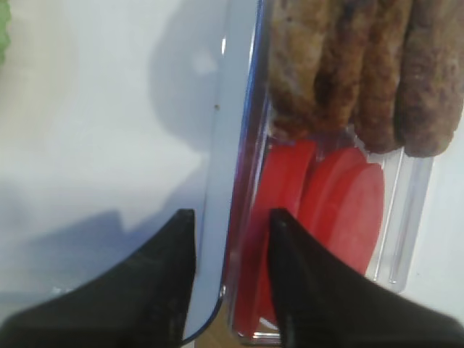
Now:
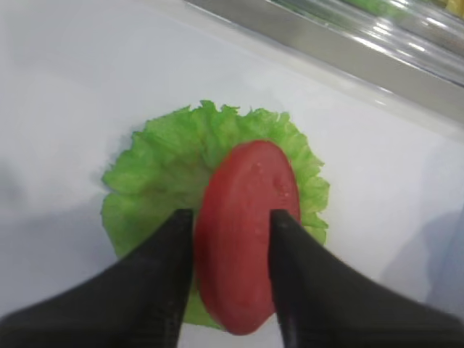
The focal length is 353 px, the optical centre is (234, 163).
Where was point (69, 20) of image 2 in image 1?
out of view
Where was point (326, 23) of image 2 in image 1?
out of view
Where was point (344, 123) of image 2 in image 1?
out of view
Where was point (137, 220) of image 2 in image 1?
out of view
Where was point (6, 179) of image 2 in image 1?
out of view
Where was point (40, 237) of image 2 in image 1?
out of view
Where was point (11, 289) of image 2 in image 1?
out of view
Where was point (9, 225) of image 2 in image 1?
out of view
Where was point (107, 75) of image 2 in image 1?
out of view
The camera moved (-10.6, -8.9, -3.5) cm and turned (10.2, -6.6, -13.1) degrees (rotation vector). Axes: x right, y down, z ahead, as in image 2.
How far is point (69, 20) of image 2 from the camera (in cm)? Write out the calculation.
In image 1: out of view, so can't triangulate
Estimated depth ≈ 19.7 cm
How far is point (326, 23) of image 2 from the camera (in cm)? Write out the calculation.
In image 1: out of view, so can't triangulate
Estimated depth ≈ 19.5 cm
